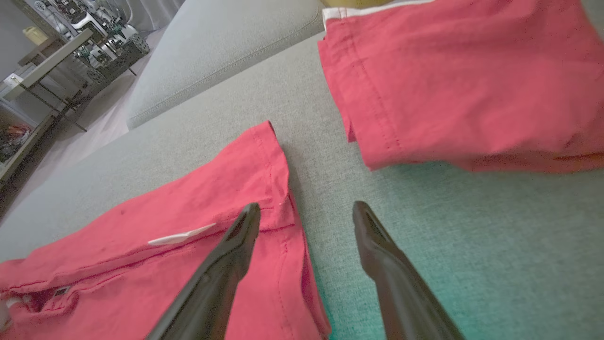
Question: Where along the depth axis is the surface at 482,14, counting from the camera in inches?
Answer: I'd estimate 5.6 inches.

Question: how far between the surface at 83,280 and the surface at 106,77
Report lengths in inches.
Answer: 111.8 inches or so.

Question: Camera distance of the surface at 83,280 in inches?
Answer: That's 6.8 inches.

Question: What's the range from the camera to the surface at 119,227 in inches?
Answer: Roughly 7.4 inches from the viewpoint.

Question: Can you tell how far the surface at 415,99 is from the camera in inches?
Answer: It's 4.8 inches away.

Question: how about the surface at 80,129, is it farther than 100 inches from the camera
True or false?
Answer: False

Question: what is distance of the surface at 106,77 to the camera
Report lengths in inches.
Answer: Maybe 86.6 inches.

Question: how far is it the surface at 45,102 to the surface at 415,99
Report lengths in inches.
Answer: Around 106.8 inches, point to point.

